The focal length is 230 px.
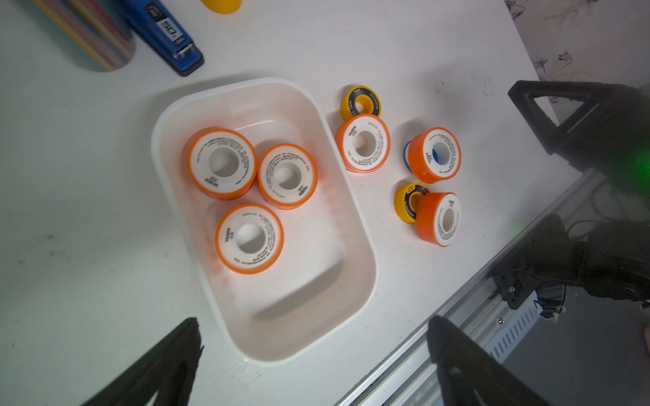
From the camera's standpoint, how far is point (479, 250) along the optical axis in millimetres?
374

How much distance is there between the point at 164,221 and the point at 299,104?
0.616ft

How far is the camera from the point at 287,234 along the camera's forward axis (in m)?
0.280

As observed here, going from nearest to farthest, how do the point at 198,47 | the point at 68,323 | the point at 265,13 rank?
1. the point at 68,323
2. the point at 198,47
3. the point at 265,13

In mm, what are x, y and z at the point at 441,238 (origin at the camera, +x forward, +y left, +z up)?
(308, -162, -48)

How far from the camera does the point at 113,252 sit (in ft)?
0.746

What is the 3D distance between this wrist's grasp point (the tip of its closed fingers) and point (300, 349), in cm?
14.5

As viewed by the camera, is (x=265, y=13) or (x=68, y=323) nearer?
(x=68, y=323)

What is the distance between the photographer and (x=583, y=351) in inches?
16.74

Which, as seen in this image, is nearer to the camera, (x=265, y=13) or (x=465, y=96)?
(x=265, y=13)

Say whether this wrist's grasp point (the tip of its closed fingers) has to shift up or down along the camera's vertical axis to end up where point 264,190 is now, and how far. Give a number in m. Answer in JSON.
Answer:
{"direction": "up", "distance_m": 0.060}

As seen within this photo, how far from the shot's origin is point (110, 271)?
0.738 ft

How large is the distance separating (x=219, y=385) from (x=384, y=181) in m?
0.303

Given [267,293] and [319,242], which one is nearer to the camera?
[267,293]

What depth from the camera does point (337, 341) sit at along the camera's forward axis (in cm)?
28.6

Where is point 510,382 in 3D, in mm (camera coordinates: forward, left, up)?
(61, -51, -46)

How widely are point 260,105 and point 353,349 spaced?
303 mm

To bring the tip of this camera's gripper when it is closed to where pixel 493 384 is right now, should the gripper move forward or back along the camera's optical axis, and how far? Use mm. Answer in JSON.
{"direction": "back", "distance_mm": 34}

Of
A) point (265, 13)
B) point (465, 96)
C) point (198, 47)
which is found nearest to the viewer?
point (198, 47)

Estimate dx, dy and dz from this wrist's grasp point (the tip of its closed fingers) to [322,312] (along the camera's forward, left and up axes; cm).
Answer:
(16.9, -0.1, -7.1)

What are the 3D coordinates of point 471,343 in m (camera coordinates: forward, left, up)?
(0.075, -0.049, -0.044)

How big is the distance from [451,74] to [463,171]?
0.534 ft

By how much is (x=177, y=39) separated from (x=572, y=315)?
0.738 metres

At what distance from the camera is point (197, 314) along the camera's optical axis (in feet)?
0.798

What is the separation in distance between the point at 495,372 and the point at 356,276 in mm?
215

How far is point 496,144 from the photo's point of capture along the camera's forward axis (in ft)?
1.364

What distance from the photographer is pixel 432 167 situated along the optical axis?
12.08 inches
